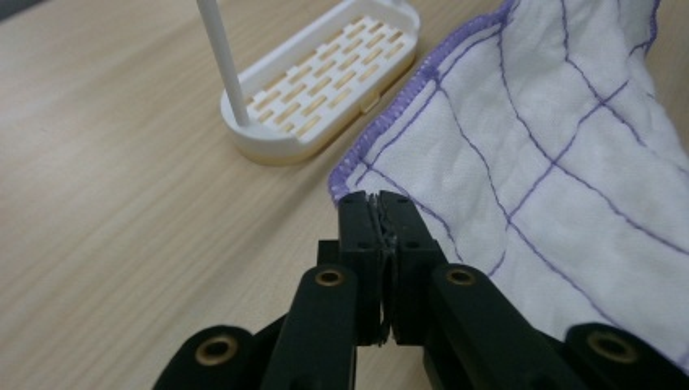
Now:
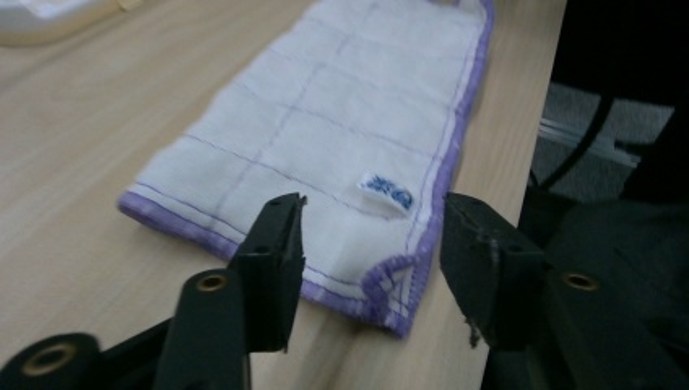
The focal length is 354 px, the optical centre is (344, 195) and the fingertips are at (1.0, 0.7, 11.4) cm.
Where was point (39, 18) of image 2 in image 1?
[301, 144]
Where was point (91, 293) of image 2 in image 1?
out of view
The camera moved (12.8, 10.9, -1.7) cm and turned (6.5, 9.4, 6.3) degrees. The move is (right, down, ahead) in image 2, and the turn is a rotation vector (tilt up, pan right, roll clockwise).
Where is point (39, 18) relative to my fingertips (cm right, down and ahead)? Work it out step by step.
Match in image 1: (301, 144)
Lens distortion: small
Corrected for the turn = (301, 144) rotated by (-6.5, -9.4, -6.3) degrees = (238, 192)
Disparity in x = 238 - 39 = 199 px
Pixels from centre = 238 - 344 = -106 px
Depth = (focal length * move right - pixels from centre * move ahead) / disparity = (354 * 12.8 - (-106) * (-1.7)) / 199 = (4531.2 - 180.2) / 199 = 4351 / 199 = 21.9 cm
Right of the camera = (x - centre x) * depth / focal length = (39 - 344) * 21.9 / 354 = -18.9 cm
Down from the camera = (y - centre y) * depth / focal length = (18 - 195) * 21.9 / 354 = -10.9 cm
Offset = (right, down, depth) - fingertips = (-18.9, -10.9, 21.9) - (1.0, 0.7, 11.4) = (-19.9, -11.6, 10.5) cm
Is that point where the fingertips would close? no
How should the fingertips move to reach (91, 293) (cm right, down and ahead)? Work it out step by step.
Match in image 1: out of view, so can't triangulate
Estimated depth: about 13.7 cm
Right of the camera = (x - centre x) * depth / focal length = (91 - 344) * 13.7 / 354 = -9.8 cm
Down from the camera = (y - centre y) * depth / focal length = (293 - 195) * 13.7 / 354 = 3.8 cm
Offset = (right, down, depth) - fingertips = (-9.8, 3.8, 13.7) - (1.0, 0.7, 11.4) = (-10.8, 3.1, 2.3) cm
Is that point where the fingertips would close? no
